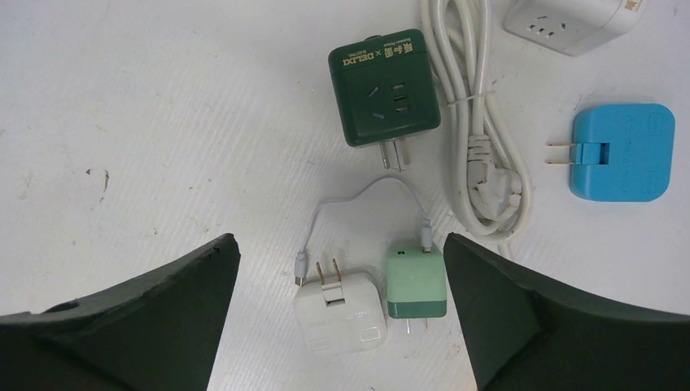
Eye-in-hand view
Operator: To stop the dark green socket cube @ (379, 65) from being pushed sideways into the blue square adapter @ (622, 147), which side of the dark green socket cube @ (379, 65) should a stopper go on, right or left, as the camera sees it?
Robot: Right
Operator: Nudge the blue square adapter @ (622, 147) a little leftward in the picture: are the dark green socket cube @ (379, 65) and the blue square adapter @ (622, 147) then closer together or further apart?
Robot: Closer together
